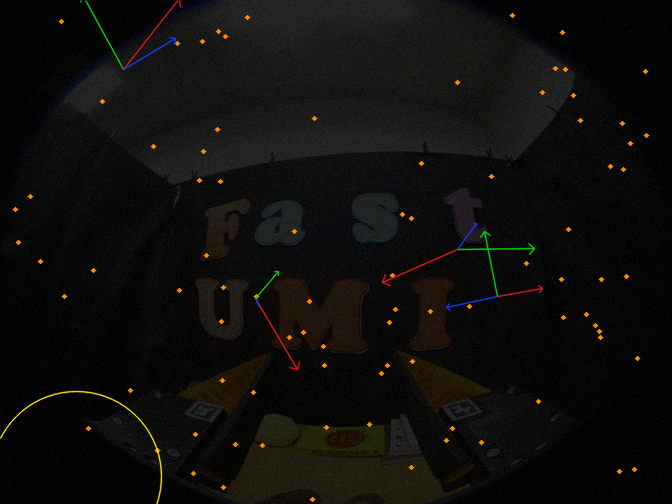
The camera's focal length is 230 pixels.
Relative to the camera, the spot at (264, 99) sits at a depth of 1549 millimeters.
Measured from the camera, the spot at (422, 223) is 849 millimeters away.
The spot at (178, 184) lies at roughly 1170 millimeters from the camera.
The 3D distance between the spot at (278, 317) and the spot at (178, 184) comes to 1179 millimeters.
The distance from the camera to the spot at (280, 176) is 1029 millimeters.
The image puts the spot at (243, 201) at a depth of 1017 millimeters.
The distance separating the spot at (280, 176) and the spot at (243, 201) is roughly 222 millimeters.
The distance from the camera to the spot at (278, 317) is 817 millimeters.
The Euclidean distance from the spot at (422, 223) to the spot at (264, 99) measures 1892 millimeters.
